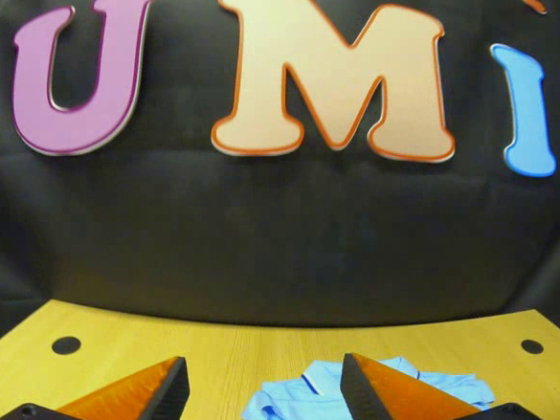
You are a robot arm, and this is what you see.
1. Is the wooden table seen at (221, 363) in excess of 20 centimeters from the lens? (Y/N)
Y
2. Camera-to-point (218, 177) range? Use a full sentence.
From the viewpoint of this photo, point (218, 177) is 38.9 centimeters away.
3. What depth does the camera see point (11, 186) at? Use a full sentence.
The distance between the lens and point (11, 186) is 37.2 centimeters.
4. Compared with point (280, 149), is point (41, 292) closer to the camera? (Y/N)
N
